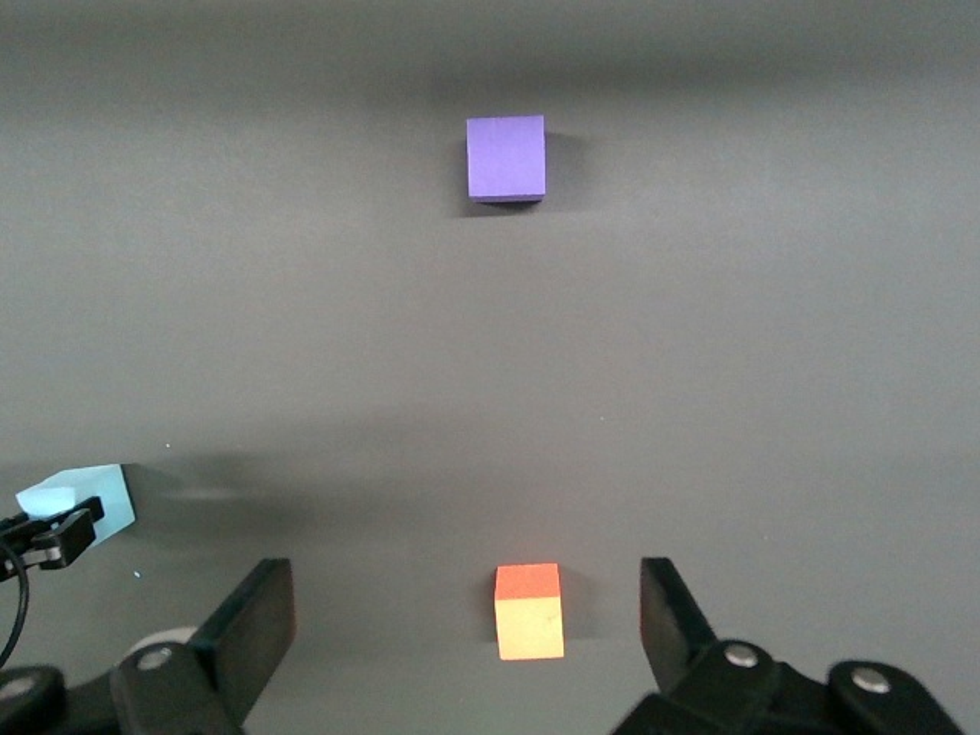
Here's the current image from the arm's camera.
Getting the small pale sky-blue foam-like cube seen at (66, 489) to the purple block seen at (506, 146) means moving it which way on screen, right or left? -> Right.
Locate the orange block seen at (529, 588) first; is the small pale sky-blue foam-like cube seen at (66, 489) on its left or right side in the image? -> Left.
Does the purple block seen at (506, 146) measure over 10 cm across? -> No.
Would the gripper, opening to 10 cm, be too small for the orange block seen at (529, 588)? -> No.
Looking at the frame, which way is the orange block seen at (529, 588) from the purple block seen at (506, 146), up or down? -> Down.
